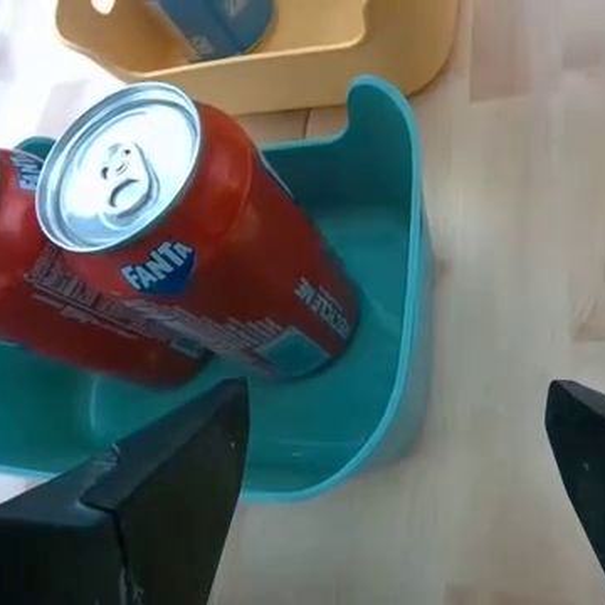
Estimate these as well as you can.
the blue can @ [224, 26] side relative to gripper (left/right): left
the red can @ [168, 212] side relative to gripper (left/right): left
gripper-frame vertical shift to the blue can @ [224, 26] (centimetres; use signs: + is up): +10.1
the red can @ [168, 212] z distance from camera (centimetres): 13.8
